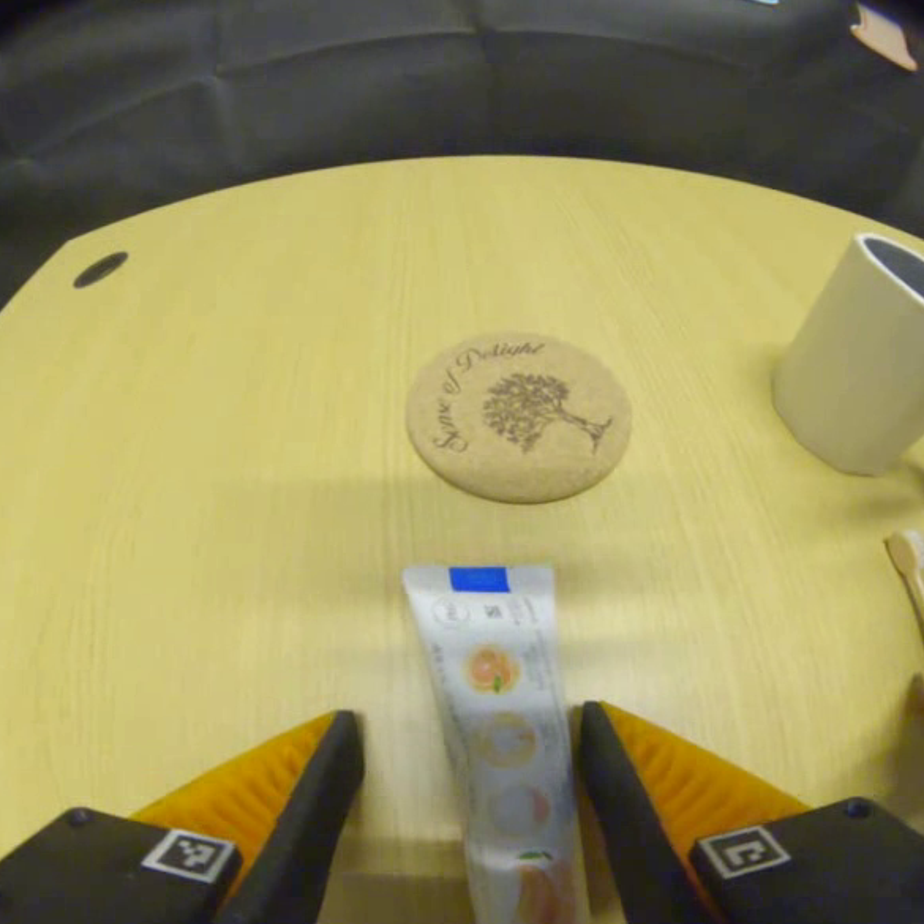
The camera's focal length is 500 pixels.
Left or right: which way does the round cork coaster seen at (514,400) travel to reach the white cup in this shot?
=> Right
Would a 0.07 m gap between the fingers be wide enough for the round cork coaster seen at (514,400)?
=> No
